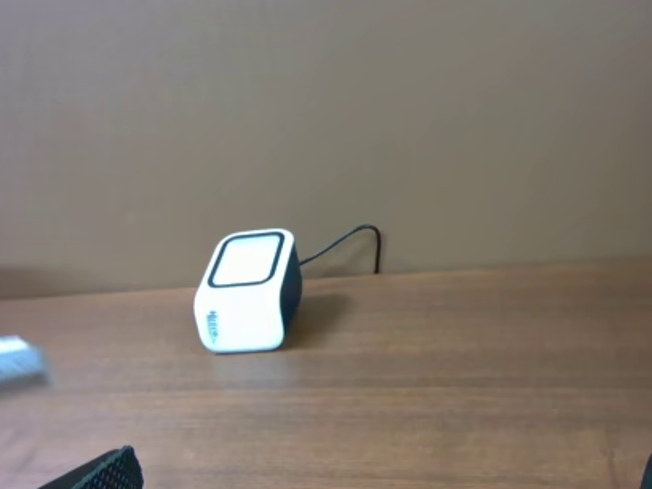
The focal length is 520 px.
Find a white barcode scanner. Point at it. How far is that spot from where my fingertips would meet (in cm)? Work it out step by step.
Where the fingertips would meet: at (388, 476), depth ≈ 9.5 cm
White barcode scanner: at (251, 286), depth ≈ 50.6 cm
Forward = object depth − fingertip depth = 50.6 − 9.5 = 41.1 cm
Right of the fingertips ≈ -13.5 cm
Down from the fingertips ≈ -3.4 cm
Distance = √(forward² + right² + down²) = √(41.1² + (-13.5)² + (-3.4)²) = 43.4 cm
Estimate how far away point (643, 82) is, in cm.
51.5
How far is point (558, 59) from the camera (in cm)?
51.7
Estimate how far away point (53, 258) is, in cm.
72.2
